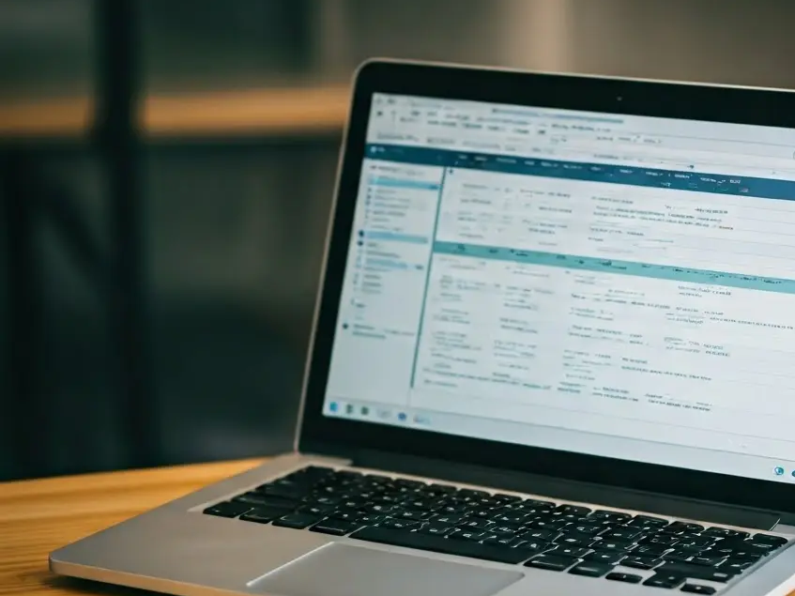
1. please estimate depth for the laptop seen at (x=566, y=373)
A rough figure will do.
Estimated at 108 cm.
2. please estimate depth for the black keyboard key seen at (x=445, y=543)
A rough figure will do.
Estimated at 98 cm.
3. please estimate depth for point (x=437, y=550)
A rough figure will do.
Estimated at 98 cm.
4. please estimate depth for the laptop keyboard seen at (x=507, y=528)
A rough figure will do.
Estimated at 100 cm.
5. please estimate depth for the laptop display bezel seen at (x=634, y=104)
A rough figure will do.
Estimated at 109 cm.
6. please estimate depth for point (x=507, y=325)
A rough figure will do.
Estimated at 109 cm.
